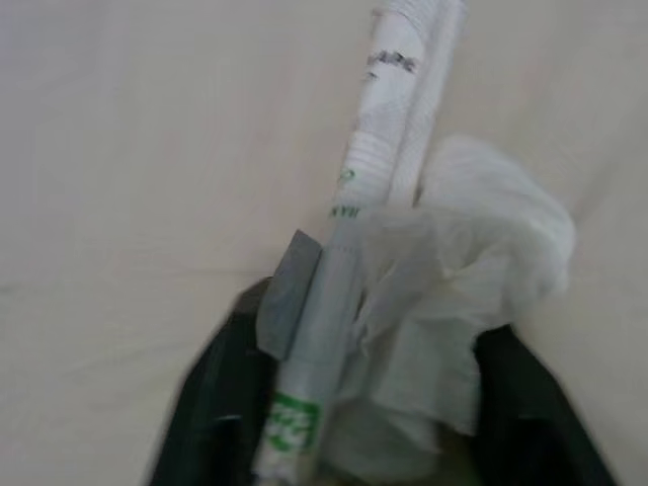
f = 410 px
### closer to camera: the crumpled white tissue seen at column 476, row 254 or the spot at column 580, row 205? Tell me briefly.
The crumpled white tissue seen at column 476, row 254, by the look of it.

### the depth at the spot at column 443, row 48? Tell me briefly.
About 10.9 cm from the camera.

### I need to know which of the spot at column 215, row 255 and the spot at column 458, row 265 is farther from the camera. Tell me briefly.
The spot at column 215, row 255.

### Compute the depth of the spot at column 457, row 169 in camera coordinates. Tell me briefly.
About 9.8 cm from the camera.

